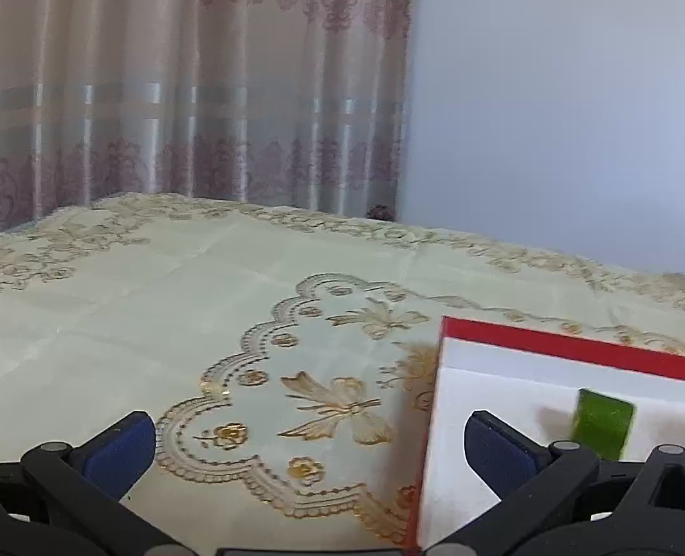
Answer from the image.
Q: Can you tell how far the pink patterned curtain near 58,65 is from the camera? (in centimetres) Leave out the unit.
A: 65.7
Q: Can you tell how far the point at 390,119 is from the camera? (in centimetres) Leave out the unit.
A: 131.0
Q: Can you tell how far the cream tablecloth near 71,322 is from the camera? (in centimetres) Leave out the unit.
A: 31.1
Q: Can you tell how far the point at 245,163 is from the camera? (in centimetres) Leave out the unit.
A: 97.4
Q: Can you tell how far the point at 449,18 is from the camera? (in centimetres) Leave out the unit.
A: 115.1
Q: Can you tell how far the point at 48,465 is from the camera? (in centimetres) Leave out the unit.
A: 7.7
